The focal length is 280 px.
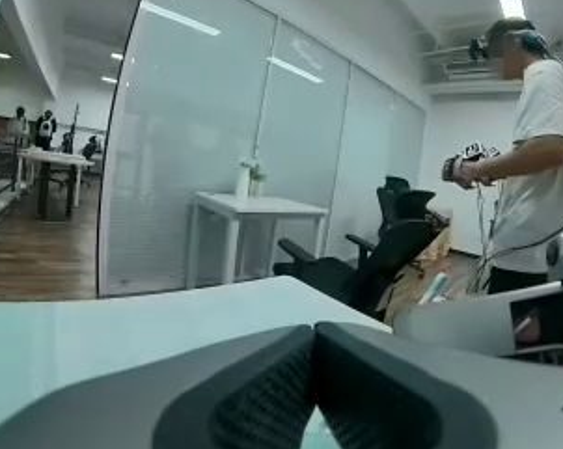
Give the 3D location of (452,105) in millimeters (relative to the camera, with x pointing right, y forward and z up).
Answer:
(2908, 3986, 1996)

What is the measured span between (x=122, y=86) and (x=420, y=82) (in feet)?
13.801

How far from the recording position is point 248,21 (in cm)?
189.0

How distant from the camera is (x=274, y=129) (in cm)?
229.4

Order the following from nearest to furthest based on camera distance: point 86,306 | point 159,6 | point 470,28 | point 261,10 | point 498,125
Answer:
point 86,306 → point 159,6 → point 261,10 → point 470,28 → point 498,125

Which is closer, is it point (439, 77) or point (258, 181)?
point (258, 181)

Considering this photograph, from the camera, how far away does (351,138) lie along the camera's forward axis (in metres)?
2.930

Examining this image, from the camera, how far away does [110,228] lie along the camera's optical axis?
1705 millimetres

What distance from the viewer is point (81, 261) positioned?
2.137 meters

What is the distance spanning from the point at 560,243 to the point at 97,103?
8.391ft

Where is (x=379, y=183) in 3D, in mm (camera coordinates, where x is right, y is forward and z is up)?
(1266, 3470, 517)

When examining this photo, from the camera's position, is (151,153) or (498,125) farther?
(498,125)

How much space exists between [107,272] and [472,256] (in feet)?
15.221

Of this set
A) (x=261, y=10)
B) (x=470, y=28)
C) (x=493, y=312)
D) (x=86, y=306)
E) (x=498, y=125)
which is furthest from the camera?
(x=498, y=125)

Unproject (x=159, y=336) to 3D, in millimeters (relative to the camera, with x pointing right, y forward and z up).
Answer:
(-158, 352, -146)

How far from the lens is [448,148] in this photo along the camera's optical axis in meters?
4.072

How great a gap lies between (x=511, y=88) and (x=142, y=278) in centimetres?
523.5

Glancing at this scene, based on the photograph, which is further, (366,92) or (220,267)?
(366,92)

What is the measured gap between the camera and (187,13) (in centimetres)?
160.7

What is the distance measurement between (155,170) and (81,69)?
1.066 m

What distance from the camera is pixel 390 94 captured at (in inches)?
129.00

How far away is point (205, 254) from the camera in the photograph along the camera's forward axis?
208.8 centimetres

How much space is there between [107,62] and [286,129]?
1521 mm
